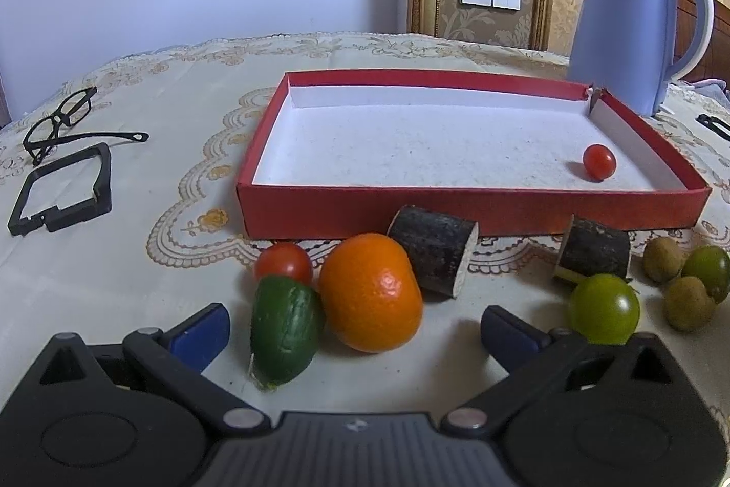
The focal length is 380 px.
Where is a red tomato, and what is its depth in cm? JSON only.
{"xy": [283, 262], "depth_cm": 15.1}
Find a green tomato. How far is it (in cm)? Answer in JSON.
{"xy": [605, 309], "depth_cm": 12.4}
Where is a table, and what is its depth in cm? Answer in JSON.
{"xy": [111, 282], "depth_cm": 16.6}
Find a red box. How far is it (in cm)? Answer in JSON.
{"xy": [469, 206], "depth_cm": 18.2}
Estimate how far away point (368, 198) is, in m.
0.181
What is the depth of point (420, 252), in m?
0.153
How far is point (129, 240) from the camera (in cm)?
19.3
